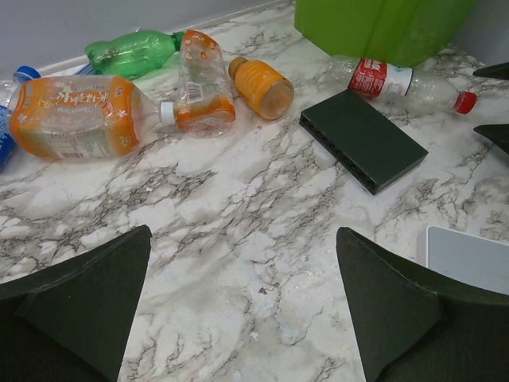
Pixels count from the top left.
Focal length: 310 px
**Question:** Roughly how long would you say the label located at (375, 77) is (centimeters)? Just the number.
**Answer:** 8.1

**Question:** How far should the jaws open to grab the label located at (375, 77) (centimeters)? Just the number.
**Answer:** 4.9

**Question:** Let's figure out how wide the bottle located at (267, 91) is. Use centimeters. Just the number.
**Answer:** 6.0

**Question:** If you measured straight from the blue cap located at (25, 73) to the label located at (375, 77) with a ruler, what would you get (centimeters)? Just the number.
**Answer:** 51.9

